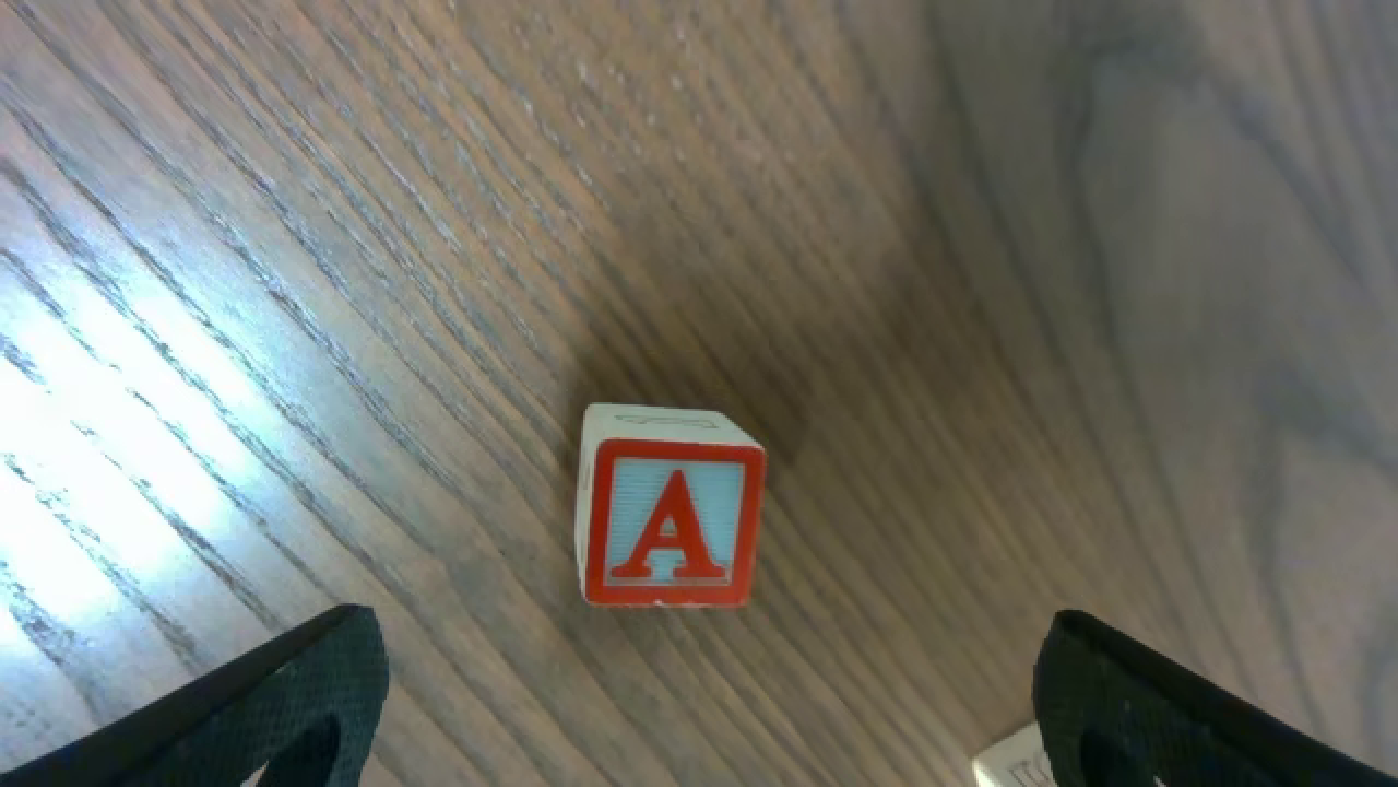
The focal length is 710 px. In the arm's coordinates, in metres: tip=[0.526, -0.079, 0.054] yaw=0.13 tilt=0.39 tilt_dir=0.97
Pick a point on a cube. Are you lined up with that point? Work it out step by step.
Cube: at (671, 471)
Going straight down, the gripper lands at: (654, 562)
Gap right in the image: about 0.002 m
Gap up in the image: about 0.017 m
Image right, in the arm's axes = (cos(yaw), sin(yaw)) = (cos(0.13), sin(0.13)) = (0.992, 0.130)
Image up, in the arm's axes = (-sin(yaw), cos(yaw)) = (-0.130, 0.992)
Move = gap right * image right + gap up * image up = 0.002 * (0.992, 0.130) + 0.017 * (-0.130, 0.992) = (0.000, 0.017) m
New position = tip + move = (0.526, -0.079) + (0.000, 0.017) = (0.526, -0.062) m
Length of the move = sqrt(0.000^2 + 0.017^2) = 0.017 m
Lined up (within 0.02 m)? 0.017 < 0.02, so yes
